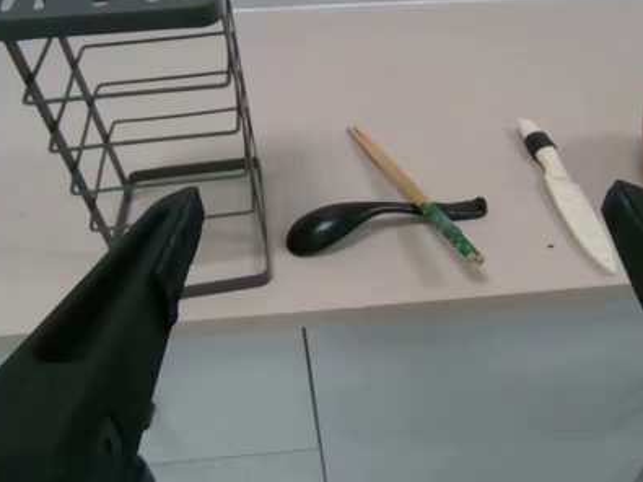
Question: Need depth of pixel (627, 341) from the camera.
Answer: 419 millimetres

Question: Can you tell me whether pixel (345, 455) or pixel (155, 302) is closer to the camera?
Answer: Pixel (155, 302)

Question: Which is nearer to the camera, would you say: pixel (393, 106) or pixel (134, 196)?
Answer: Pixel (134, 196)

Question: Depth to pixel (4, 134), please.
Answer: 572 millimetres

Question: Estimate the true distance between pixel (134, 196) and pixel (345, 455).
Answer: 322 millimetres

Question: Report the point-to-point distance between pixel (4, 134) and pixel (393, 106).
Answer: 405 millimetres

Question: What distance separates pixel (547, 77) from the camera?
Answer: 597 millimetres

